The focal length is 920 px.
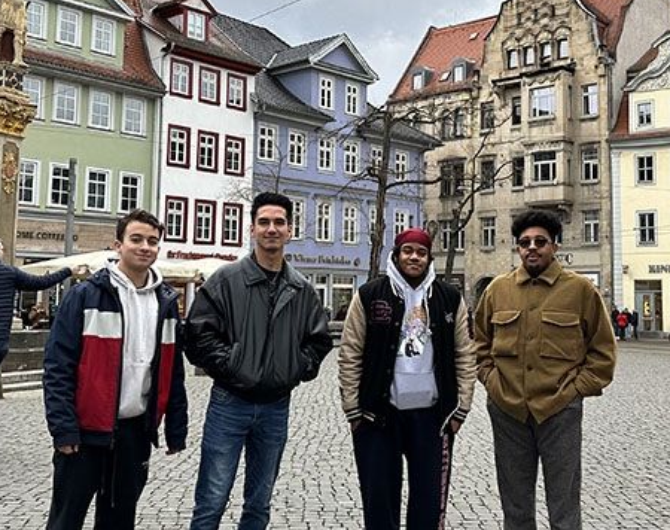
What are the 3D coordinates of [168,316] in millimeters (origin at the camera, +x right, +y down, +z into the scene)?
(-794, 245, 4392)

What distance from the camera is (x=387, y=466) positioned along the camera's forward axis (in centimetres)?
461

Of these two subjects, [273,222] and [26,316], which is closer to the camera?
[273,222]

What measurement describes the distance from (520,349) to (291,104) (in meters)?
37.0

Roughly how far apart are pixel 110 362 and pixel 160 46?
111 ft

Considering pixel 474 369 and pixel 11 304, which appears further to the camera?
pixel 11 304

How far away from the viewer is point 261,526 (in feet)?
14.6

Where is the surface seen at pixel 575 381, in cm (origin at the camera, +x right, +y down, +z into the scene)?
(121, 59, 466)

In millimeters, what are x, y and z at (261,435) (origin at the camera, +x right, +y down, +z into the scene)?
(-353, 815, 4412)

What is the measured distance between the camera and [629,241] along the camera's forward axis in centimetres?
4600

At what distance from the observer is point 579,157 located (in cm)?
4782

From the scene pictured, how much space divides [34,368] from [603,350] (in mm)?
12972

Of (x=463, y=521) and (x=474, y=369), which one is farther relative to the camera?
(x=463, y=521)

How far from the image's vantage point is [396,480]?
4648 mm

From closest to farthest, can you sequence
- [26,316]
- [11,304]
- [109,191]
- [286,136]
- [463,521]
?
[463,521] < [11,304] < [26,316] < [109,191] < [286,136]

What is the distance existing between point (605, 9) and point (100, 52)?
28884mm

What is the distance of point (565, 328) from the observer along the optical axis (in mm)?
4717

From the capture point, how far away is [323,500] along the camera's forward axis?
7026 millimetres

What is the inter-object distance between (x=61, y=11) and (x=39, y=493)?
2919 centimetres

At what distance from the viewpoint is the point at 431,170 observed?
53.6 meters

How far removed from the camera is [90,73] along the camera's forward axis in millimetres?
33017

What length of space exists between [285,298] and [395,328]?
61 cm

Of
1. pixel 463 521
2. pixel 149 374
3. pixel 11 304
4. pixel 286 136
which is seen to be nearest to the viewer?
pixel 149 374
